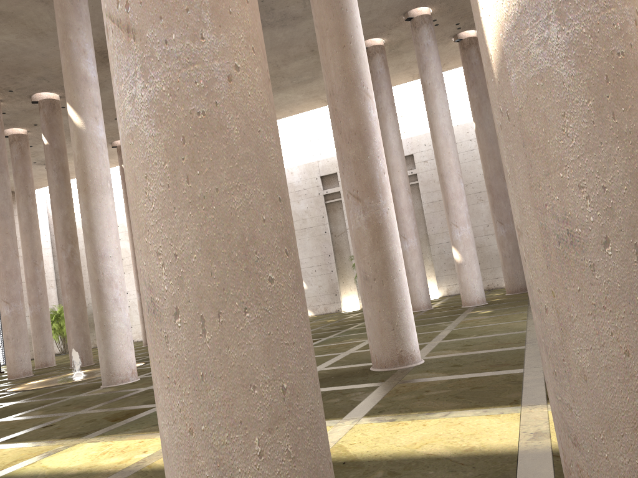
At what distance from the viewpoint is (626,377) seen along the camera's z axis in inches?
98.8

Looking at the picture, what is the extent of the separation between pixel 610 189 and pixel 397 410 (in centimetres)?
405

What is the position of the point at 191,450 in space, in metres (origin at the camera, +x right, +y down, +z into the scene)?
(-0.55, 0.91, 2.37)

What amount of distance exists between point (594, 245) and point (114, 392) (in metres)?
11.0

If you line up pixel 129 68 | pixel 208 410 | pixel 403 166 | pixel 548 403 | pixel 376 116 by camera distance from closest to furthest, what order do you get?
pixel 208 410
pixel 129 68
pixel 548 403
pixel 376 116
pixel 403 166

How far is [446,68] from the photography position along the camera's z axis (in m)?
25.6

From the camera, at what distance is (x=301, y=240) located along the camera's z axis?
1185 inches

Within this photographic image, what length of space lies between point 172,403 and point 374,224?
664 cm

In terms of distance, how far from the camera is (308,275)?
29899 millimetres

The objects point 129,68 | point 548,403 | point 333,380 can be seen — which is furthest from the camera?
point 333,380

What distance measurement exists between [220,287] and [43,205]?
3859 centimetres

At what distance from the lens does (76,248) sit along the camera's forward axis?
21.0 m

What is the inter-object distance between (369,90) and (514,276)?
1423cm

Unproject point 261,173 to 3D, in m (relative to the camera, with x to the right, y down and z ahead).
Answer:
(-0.27, -0.30, 2.58)

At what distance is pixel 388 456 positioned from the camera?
4508 millimetres

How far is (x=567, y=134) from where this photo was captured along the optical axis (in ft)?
8.61

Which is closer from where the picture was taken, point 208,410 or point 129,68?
point 208,410

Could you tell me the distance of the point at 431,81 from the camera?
19.2 metres

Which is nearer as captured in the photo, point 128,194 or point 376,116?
point 128,194

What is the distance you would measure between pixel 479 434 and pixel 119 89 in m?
3.91

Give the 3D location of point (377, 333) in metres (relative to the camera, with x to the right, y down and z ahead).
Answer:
(0.93, 1.51, 8.76)

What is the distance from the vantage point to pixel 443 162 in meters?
19.0

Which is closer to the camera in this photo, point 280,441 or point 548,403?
point 280,441
